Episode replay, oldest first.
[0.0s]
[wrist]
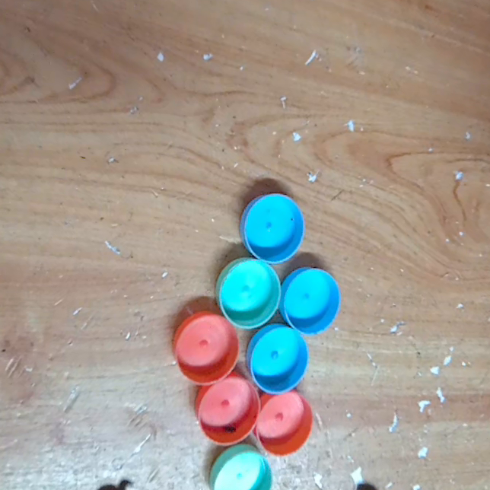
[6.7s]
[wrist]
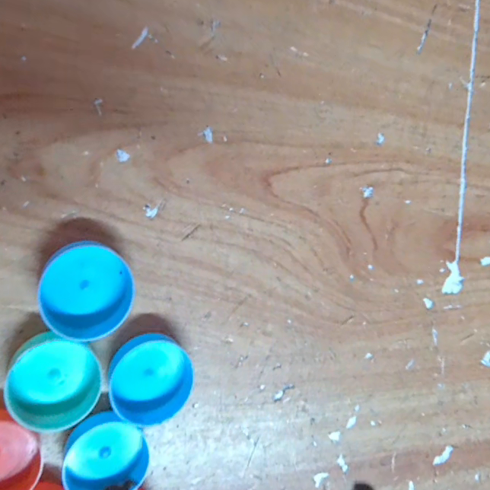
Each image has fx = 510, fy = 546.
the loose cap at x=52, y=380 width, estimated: 2.7cm.
